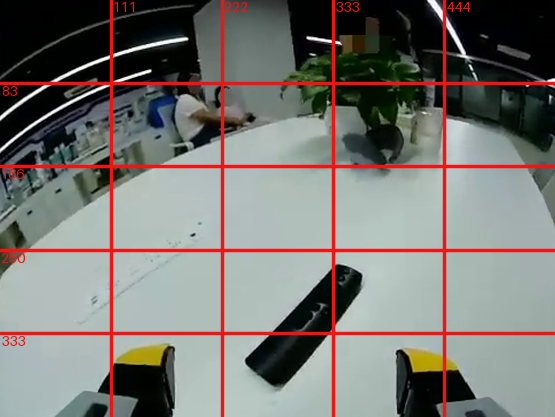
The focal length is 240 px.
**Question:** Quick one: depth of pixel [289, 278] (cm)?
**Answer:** I'd estimate 26.7cm.

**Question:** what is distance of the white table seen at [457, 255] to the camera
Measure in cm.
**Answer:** Estimated at 24.4cm.

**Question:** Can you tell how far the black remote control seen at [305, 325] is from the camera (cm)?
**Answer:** Depth: 19.7cm.

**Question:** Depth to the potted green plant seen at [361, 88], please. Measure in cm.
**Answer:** It's about 50.2cm away.

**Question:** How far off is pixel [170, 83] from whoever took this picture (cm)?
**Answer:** Close to 373.8cm.

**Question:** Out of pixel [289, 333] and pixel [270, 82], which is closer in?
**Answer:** Pixel [289, 333], I think.

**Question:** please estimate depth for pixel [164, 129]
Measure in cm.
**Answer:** Somewhere near 214.1cm.

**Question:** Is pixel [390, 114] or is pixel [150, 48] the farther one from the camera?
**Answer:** That's pixel [150, 48].

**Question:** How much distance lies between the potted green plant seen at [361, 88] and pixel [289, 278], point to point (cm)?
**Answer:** Just about 47.9cm.

